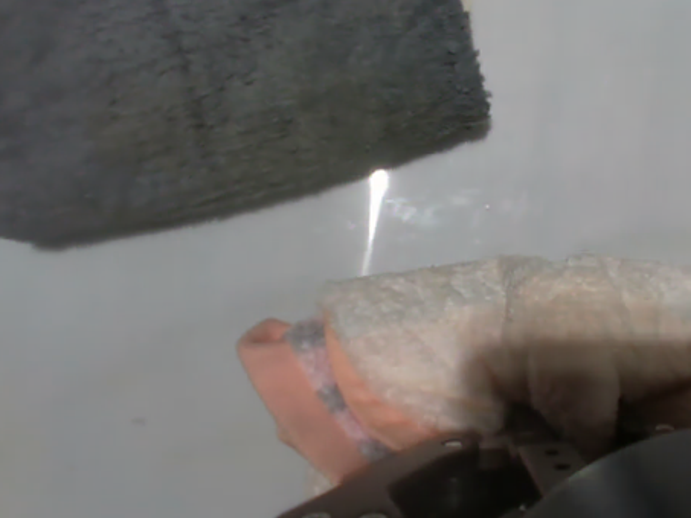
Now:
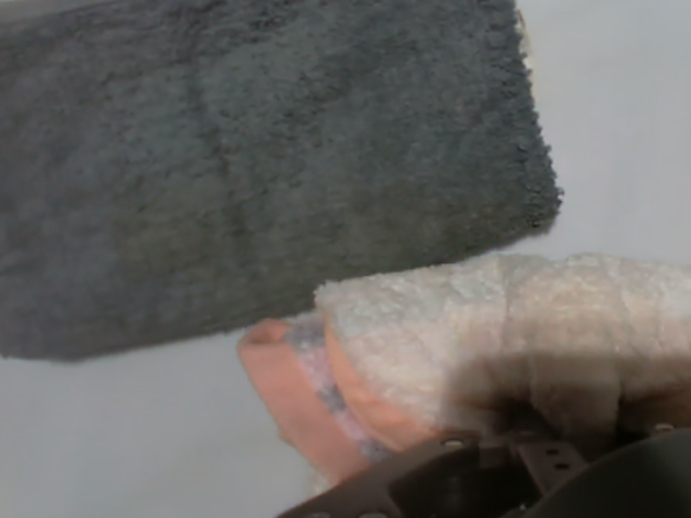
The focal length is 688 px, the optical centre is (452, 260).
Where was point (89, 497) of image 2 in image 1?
[72, 370]
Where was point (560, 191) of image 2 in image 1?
[488, 93]
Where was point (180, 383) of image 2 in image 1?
[153, 270]
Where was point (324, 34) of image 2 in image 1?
out of view
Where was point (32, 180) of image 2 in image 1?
[16, 75]
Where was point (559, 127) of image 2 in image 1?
[495, 42]
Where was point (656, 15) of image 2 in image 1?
out of view
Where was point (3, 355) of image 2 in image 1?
out of view
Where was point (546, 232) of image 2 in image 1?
[483, 138]
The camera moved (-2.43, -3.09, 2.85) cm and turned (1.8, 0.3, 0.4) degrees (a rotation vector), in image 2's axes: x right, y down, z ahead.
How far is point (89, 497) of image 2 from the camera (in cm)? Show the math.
In image 1: (72, 370)
Lens distortion: small
Corrected for the turn = (72, 370) rotated by (-1.8, -0.3, -0.4) degrees = (66, 395)
Disparity in y = 395 − 497 = -102 px
Pixels from centre = 395 − 260 = 135 px
Depth = (focal length × move down − pixels from centre × move ahead) ÷ disparity = (688 × (-3.09) − 135 × 2.85) ÷ (-102) = (-2125.92 − 384.75) ÷ (-102) = -2510.67 ÷ (-102) = 24.6 cm
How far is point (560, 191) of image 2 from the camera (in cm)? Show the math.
In image 1: (488, 93)
Lens distortion: small
Corrected for the turn = (488, 93) rotated by (-1.8, -0.3, -0.4) degrees = (483, 116)
Disparity in x = 483 − 560 = -77 px
Pixels from centre = 483 − 452 = 31 px
Depth = (focal length × move right − pixels from centre × move ahead) ÷ disparity = (688 × (-2.43) − 31 × 2.85) ÷ (-77) = (-1671.84 − 88.35) ÷ (-77) = -1760.19 ÷ (-77) = 22.9 cm
